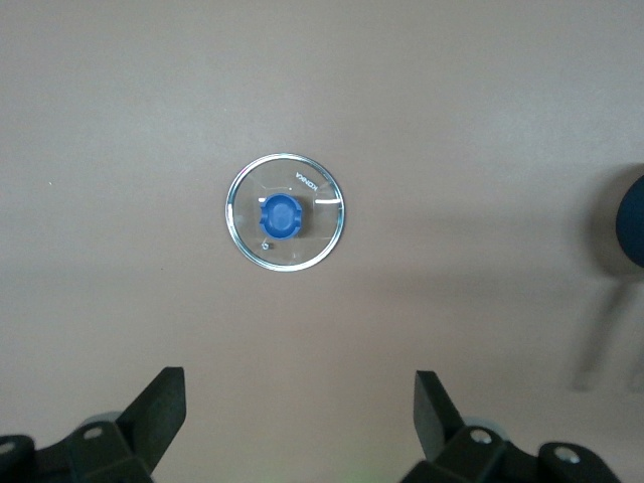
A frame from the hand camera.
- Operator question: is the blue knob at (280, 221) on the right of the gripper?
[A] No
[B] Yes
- [A] No
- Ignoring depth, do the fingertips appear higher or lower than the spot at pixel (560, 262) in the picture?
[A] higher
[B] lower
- [B] lower
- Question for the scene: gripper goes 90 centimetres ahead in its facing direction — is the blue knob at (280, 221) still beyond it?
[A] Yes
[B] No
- [B] No
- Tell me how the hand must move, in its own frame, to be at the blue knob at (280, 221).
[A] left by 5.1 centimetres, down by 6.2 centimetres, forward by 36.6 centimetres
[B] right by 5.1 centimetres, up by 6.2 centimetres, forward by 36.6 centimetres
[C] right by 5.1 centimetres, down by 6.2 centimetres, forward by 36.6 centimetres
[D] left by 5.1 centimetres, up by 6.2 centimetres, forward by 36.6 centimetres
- [D] left by 5.1 centimetres, up by 6.2 centimetres, forward by 36.6 centimetres
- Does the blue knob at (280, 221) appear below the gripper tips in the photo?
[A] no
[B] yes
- [A] no
